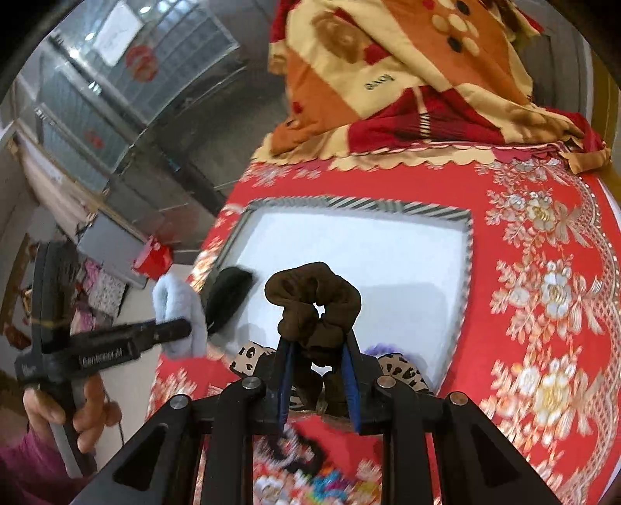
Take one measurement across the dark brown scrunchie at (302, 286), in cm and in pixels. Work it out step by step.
Physical span ≈ 4.1 cm
Opposite edges: (288, 340), (340, 276)
Span in pixels = sqrt((340 - 288)^2 + (340 - 276)^2) = 82 px
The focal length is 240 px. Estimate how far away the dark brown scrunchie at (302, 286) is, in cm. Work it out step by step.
Distance = focal length * physical span / span in pixels = 240 * 4.1 / 82 = 12.0 cm
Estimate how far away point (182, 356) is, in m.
0.193
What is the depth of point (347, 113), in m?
0.380
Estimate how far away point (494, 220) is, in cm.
22.1
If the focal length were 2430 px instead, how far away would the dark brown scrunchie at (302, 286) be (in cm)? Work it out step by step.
Distance = focal length * physical span / span in pixels = 2430 * 4.1 / 82 = 121.5 cm
